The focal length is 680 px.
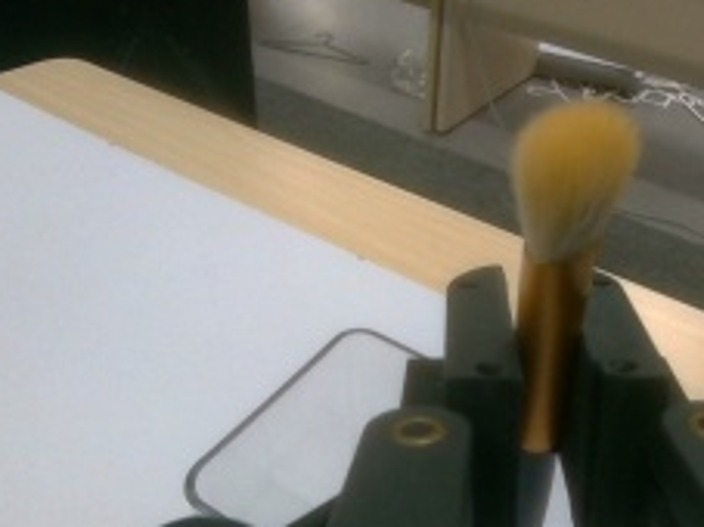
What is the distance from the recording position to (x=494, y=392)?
7.5 centimetres

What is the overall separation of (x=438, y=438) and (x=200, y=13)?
1388 mm

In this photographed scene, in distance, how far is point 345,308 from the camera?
335 mm

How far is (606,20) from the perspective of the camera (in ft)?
4.752

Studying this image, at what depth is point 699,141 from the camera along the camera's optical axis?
1.881 m

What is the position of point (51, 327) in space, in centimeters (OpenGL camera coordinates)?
(-13.4, -2.9, -33.0)

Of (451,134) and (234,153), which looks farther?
(451,134)

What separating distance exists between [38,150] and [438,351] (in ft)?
0.962

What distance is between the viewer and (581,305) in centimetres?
8.1

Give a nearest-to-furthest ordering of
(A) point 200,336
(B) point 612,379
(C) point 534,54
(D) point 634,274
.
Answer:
(B) point 612,379 < (A) point 200,336 < (D) point 634,274 < (C) point 534,54

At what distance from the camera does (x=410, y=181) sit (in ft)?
5.597

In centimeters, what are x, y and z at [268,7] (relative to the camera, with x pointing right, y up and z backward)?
(-30.0, 95.5, -261.9)

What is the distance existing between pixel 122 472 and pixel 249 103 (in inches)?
51.58

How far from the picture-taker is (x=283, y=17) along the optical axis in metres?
2.549

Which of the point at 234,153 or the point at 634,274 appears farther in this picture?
the point at 634,274

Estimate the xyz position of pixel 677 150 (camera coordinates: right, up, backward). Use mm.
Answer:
(943, 331, -1836)

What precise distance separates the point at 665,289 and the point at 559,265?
4.760 feet

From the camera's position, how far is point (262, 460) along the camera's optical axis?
0.519 ft

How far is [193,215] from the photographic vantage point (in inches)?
15.67

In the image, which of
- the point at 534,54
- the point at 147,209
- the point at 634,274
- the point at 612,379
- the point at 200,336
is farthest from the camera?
the point at 534,54

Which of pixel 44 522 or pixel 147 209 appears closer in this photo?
pixel 44 522

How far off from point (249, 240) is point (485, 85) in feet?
5.532

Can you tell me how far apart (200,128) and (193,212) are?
139 millimetres
